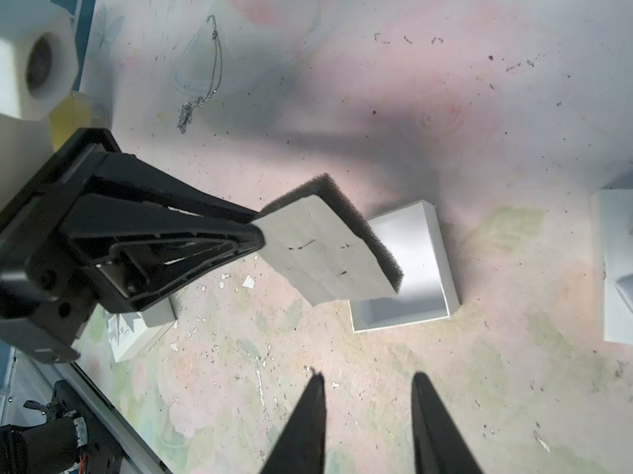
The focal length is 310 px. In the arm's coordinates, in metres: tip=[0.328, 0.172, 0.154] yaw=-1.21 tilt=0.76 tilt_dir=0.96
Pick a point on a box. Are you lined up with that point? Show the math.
Box: pixel (426, 299)
Spot straight below the gripper: (458, 314)
Offset right in the image ≈ -0.024 m
Offset up in the image ≈ 0.008 m
Image right, in the arm's axes = (cos(yaw), sin(yaw)) = (cos(-1.21), sin(-1.21)) = (0.353, -0.936)
Image up, in the arm's axes = (-sin(yaw), cos(yaw)) = (0.936, 0.353)
Move = offset right × image right + offset up × image up = -0.024 × (0.353, -0.936) + 0.008 × (0.936, 0.353) = (-0.001, 0.025) m
Target = tip + move = (0.328, 0.172) + (-0.001, 0.025) = (0.327, 0.197) m
Distance to move = √((-0.001)² + 0.025²) = 0.025 m
Lined up (within 0.02 m)? 0.025 ≥ 0.02, so no
